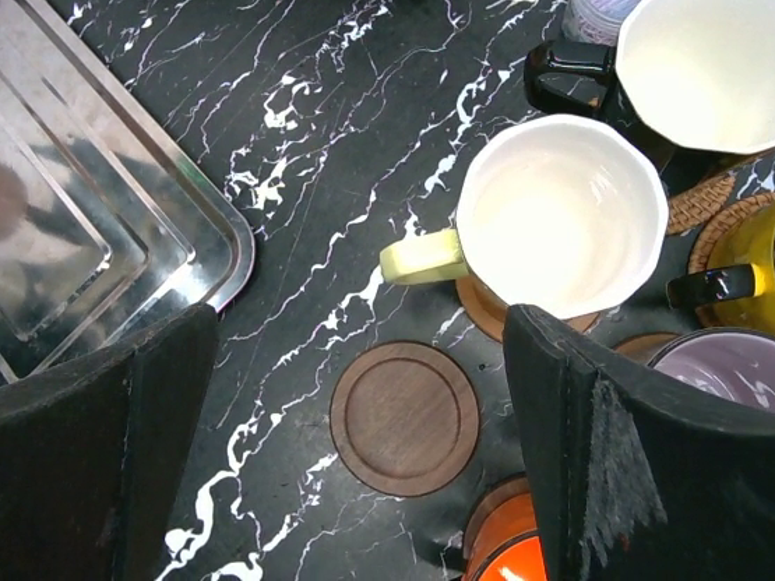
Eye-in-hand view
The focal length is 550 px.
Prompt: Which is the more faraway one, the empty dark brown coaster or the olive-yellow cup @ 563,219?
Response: the empty dark brown coaster

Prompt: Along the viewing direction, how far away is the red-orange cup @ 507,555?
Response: 8.9 inches

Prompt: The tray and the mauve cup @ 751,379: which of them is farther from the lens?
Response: the tray

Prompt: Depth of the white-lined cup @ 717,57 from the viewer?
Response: 9.0 inches

